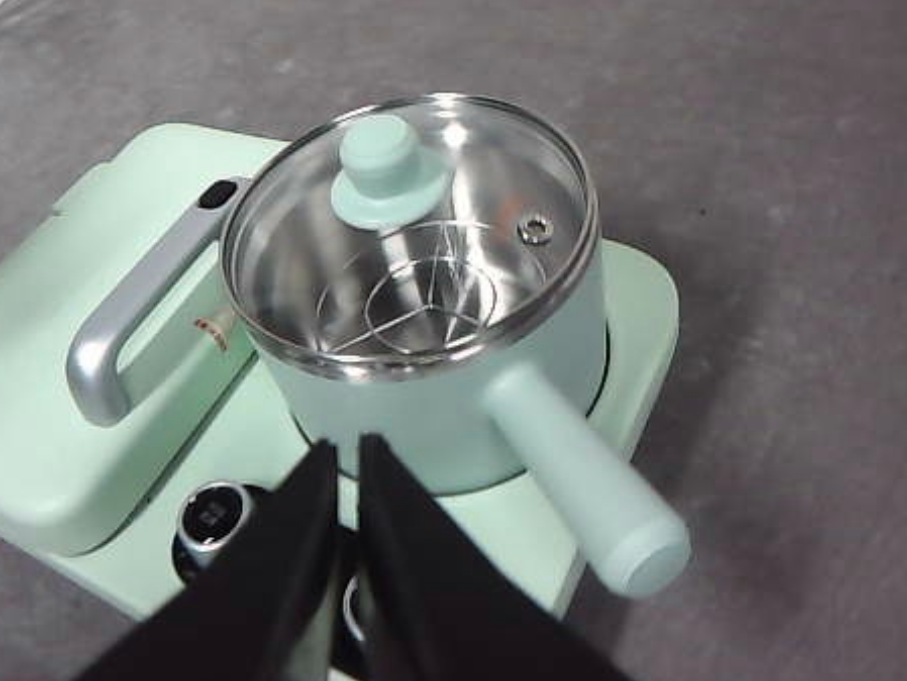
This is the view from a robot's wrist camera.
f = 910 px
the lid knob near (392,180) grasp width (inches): 1.7
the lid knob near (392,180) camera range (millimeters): 353
